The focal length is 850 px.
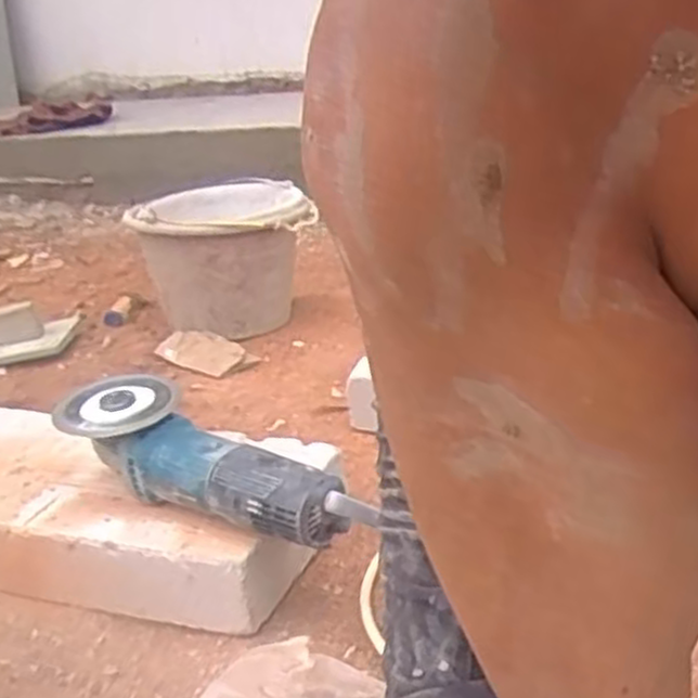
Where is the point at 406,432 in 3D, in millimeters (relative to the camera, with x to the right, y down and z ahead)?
(17, 24, 245)

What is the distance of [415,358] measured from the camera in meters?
0.225

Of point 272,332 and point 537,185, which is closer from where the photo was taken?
point 537,185

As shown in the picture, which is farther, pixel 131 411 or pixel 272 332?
pixel 272 332

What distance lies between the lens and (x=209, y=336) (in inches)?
53.18

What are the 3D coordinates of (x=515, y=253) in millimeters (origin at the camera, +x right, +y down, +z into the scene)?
(38, -22, 195)

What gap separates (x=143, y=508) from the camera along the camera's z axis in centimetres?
73.8

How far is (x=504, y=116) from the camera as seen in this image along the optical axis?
6.87 inches

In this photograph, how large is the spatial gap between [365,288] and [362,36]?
61mm

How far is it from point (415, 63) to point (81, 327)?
140.2 centimetres

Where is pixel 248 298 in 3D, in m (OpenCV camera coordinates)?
(-0.155, -0.078, 1.361)

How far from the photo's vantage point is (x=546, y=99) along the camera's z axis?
173 mm

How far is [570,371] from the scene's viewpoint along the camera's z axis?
0.208 meters

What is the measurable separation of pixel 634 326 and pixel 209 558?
522 mm

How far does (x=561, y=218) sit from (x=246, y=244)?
1.182 meters

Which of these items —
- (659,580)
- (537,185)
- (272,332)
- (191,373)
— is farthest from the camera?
(272,332)

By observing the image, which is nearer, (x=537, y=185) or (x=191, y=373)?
(x=537, y=185)

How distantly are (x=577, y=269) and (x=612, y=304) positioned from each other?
0.043ft

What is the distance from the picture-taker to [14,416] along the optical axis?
0.950 m

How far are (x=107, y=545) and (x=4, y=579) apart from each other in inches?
5.42

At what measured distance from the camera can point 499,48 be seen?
168 millimetres

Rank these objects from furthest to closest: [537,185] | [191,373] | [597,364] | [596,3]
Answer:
[191,373]
[597,364]
[537,185]
[596,3]

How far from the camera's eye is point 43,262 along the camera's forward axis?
2.115m
